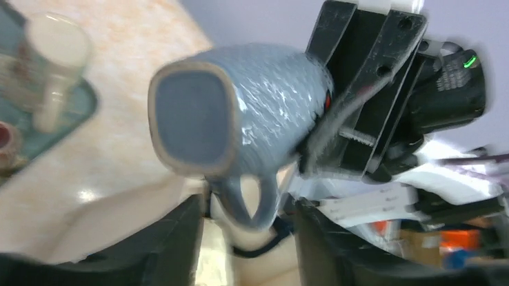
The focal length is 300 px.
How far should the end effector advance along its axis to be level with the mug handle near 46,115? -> 22.9 centimeters
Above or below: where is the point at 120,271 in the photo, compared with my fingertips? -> Below
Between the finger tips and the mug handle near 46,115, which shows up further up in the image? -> The mug handle near 46,115
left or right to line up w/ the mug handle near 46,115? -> Left
